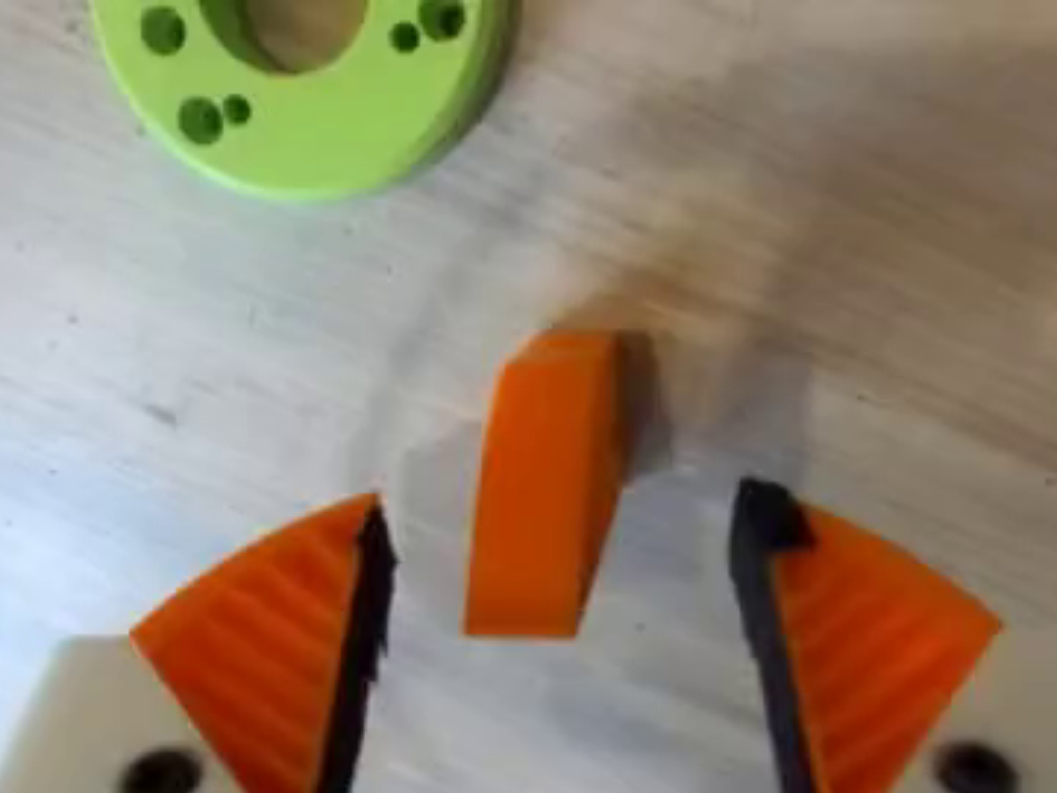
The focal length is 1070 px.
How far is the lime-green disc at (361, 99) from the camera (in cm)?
24.3
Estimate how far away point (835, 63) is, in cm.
24.0
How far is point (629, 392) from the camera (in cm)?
26.4
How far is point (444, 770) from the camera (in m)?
0.30
